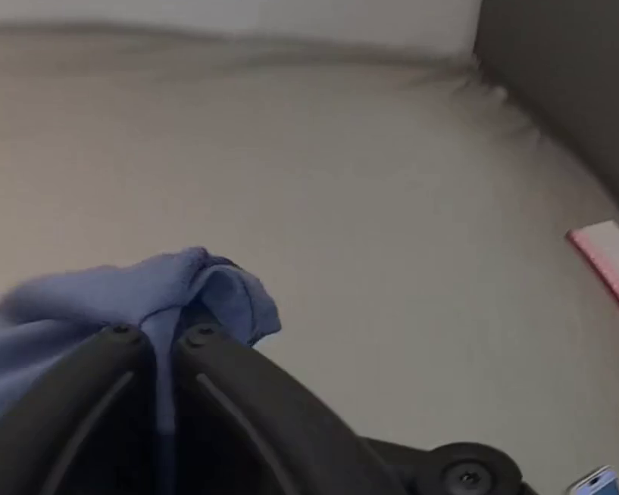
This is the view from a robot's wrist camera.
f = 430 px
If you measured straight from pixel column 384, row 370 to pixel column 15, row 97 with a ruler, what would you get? 840 mm
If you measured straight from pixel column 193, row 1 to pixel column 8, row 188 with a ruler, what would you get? 847 mm
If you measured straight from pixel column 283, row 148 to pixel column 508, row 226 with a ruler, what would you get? 402 mm
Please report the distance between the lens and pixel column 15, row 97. 701 mm
